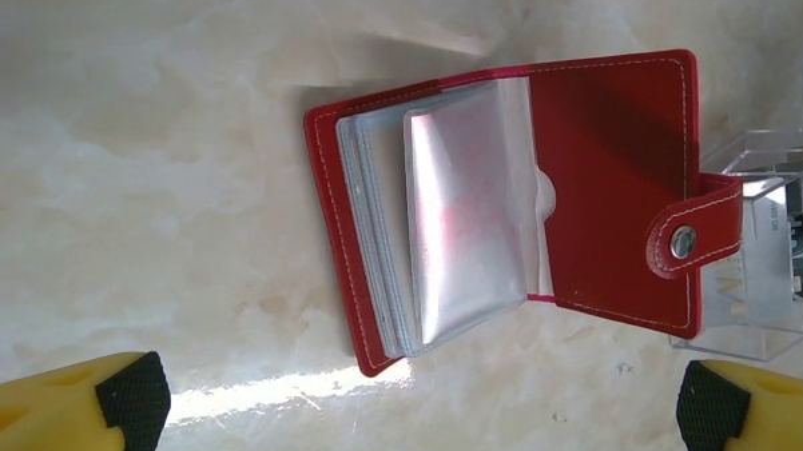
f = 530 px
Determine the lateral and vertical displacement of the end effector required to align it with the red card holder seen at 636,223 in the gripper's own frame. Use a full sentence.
Aligning the claw with the red card holder seen at 636,223 in the gripper's frame takes 7.7 cm right and 2.1 cm down.
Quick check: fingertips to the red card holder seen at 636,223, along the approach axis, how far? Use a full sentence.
Projected onto the approach axis, the distance from the fingertips to the red card holder seen at 636,223 comes to 9.5 cm.
